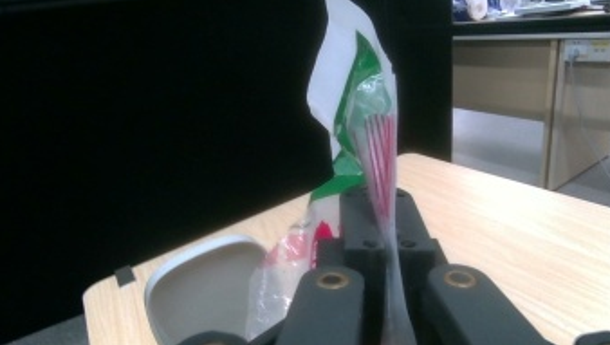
The distance from the camera to the surface at x=428, y=298 is 6.7 centimetres.
Taking depth into account, the surface at x=35, y=322 and the surface at x=405, y=172 are 119.1 centimetres apart.
As far as I can tell, the surface at x=554, y=143 is 158.6 centimetres from the camera.
The camera sees the surface at x=405, y=172 at a depth of 69.3 centimetres.
The surface at x=444, y=24 appears at a camera distance of 130.9 centimetres.
Between the surface at x=444, y=24 and the surface at x=428, y=298, the distance is 142.0 centimetres.
Straight-line distance, the surface at x=0, y=304 to the surface at x=554, y=143: 202.6 centimetres.
Of the surface at x=35, y=322 and the surface at x=378, y=264, the camera is farther from the surface at x=35, y=322.
